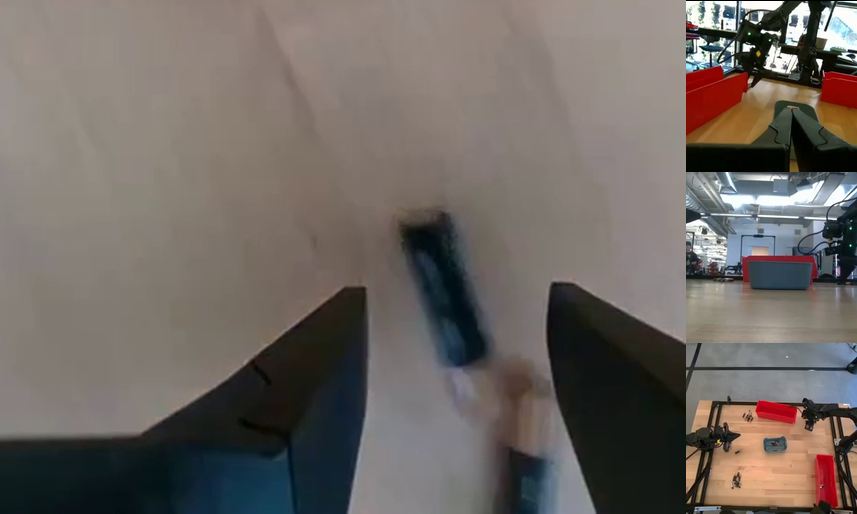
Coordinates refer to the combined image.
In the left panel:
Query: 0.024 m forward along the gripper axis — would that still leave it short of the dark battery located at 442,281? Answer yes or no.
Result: no
